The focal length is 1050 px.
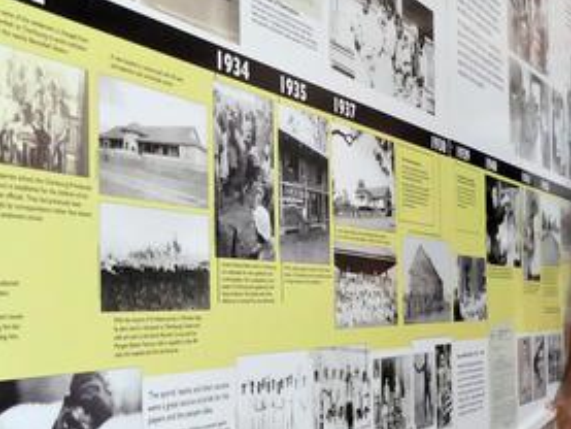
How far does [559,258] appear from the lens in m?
2.31

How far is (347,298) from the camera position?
1.23 m

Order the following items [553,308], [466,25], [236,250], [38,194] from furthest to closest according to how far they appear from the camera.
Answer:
[553,308]
[466,25]
[236,250]
[38,194]

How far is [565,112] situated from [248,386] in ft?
5.15

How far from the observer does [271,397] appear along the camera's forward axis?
1058mm

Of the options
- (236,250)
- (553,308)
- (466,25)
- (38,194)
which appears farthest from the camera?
(553,308)

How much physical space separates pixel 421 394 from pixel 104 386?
0.76m

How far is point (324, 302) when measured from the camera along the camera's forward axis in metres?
1.17

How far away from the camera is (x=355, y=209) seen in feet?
4.12

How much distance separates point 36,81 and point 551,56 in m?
1.69

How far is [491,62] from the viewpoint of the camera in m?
1.81

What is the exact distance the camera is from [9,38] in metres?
0.71

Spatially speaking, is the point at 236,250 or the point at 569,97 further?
the point at 569,97

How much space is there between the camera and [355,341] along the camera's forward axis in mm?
1254

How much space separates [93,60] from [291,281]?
389mm

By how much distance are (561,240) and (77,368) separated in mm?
1749

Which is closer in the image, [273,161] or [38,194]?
[38,194]

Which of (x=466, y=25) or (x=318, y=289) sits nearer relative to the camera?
(x=318, y=289)

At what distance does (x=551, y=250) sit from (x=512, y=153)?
367 millimetres

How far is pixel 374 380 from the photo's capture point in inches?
51.8

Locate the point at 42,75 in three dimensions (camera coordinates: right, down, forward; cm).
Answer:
(-17, -10, 74)

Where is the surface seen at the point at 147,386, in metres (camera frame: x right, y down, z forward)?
(-0.11, 0.14, 0.85)

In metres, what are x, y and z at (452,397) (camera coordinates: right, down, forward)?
(0.25, 0.28, 1.59)
